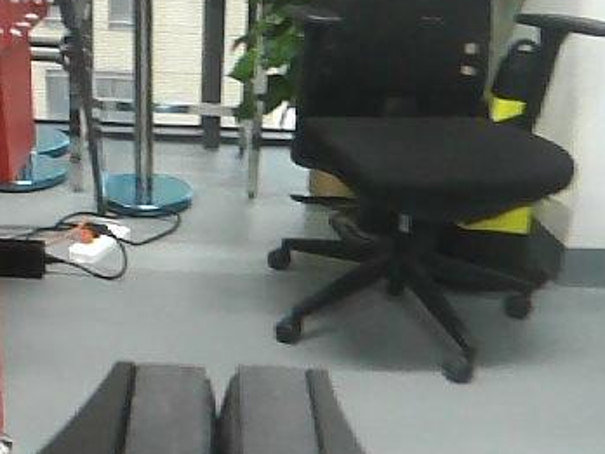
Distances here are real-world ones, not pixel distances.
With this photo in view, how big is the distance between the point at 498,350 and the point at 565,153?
472mm

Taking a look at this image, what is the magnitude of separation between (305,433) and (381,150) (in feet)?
5.839

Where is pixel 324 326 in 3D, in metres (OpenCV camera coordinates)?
(0.052, 0.238, 2.084)

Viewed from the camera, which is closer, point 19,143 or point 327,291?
point 19,143

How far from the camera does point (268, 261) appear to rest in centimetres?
239.3

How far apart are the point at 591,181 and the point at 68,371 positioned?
4.771 ft

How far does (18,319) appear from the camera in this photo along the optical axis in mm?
1970

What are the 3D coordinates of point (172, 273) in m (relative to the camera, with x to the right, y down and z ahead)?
(-0.346, 0.126, 2.282)

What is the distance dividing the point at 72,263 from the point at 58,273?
4.8 cm

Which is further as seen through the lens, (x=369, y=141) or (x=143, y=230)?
(x=143, y=230)

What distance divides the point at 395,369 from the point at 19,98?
0.987 metres

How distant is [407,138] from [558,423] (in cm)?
67.7

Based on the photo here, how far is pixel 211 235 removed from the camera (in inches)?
100.82

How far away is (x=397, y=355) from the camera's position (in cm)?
198.8

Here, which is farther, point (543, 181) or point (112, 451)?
point (543, 181)

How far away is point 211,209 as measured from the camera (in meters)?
2.753

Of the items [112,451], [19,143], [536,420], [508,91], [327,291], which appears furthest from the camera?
[508,91]

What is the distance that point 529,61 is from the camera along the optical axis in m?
2.216

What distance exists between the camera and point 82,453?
93 millimetres

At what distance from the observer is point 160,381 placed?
0.365ft

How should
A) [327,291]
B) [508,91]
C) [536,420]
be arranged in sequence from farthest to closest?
[508,91], [327,291], [536,420]

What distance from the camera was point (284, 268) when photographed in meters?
2.375

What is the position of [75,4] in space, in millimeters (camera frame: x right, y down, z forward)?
(-489, -483, 1826)
